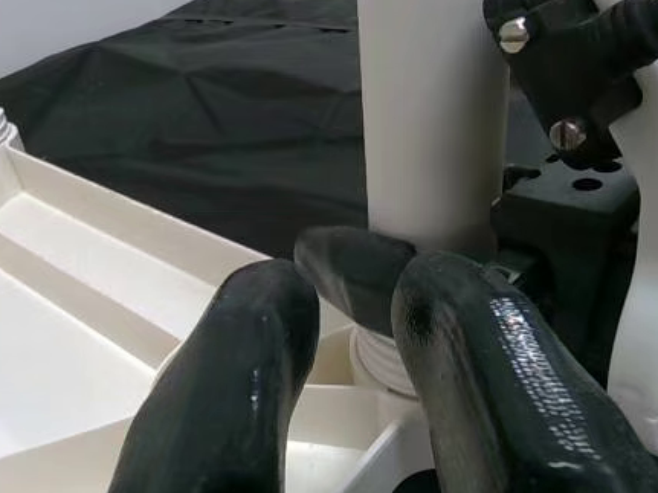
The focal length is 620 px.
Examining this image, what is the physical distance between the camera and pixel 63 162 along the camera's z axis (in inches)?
14.95

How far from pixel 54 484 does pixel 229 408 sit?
0.524ft

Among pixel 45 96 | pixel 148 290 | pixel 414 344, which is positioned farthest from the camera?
pixel 45 96

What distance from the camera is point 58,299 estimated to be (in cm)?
27.6

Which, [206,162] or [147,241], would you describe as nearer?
[147,241]

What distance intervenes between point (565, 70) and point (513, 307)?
0.053 meters

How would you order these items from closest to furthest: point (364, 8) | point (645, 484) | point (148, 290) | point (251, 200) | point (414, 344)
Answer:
1. point (645, 484)
2. point (414, 344)
3. point (364, 8)
4. point (148, 290)
5. point (251, 200)

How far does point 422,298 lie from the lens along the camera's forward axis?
86 mm

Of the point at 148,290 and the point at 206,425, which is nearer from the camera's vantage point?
the point at 206,425

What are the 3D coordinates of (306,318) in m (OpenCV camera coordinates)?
(-0.003, 0.010, 0.089)

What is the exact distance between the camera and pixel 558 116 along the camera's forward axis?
0.377 feet

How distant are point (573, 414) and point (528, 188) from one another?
8.2 centimetres

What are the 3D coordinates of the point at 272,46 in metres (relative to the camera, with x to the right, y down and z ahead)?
(-0.045, -0.158, 0.492)

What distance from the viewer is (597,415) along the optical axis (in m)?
0.062

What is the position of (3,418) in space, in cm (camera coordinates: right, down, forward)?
(-12.2, 6.5, 22.7)

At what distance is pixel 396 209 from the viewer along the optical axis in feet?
0.530

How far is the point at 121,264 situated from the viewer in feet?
0.933

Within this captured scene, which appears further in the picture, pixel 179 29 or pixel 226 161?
pixel 179 29

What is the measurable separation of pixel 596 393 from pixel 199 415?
0.040 metres

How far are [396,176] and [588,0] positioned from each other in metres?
0.063

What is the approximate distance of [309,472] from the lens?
0.656ft

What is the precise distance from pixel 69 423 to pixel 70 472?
3.5cm

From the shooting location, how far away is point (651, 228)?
0.373 feet
